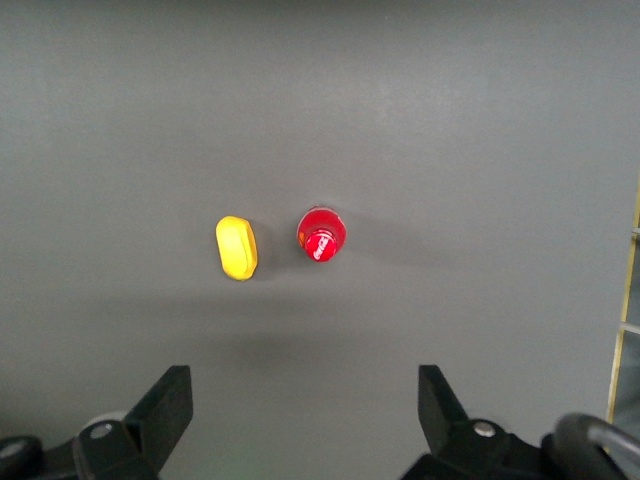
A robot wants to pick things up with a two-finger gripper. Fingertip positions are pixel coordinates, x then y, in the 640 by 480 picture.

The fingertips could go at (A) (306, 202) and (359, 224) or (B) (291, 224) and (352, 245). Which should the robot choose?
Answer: B

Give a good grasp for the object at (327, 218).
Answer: [[293, 234], [346, 231]]

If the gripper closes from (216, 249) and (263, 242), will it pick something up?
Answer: Yes

